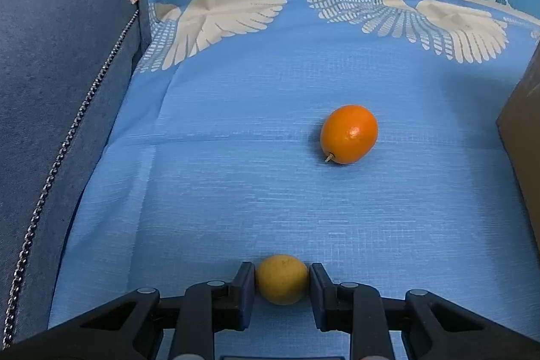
Query: Assess: is the orange oval kumquat too wide for a finger spread of 9 cm?
Result: No.
Query: To end up at the orange oval kumquat, should the blue cloth seen at [249, 163] be nudged left or right?
Result: Right.
Query: In image coordinates, must the small yellow round fruit seen at [282, 278] move up or down to reach the blue cloth seen at [249, 163]?
Result: Up.
Query: Would you say the small yellow round fruit seen at [282, 278] is farther from the viewer than the blue cloth seen at [249, 163], or closer to the viewer?
Result: Closer.
Query: For reaching the small yellow round fruit seen at [282, 278], does the orange oval kumquat go up or down in the picture?
Result: Down.
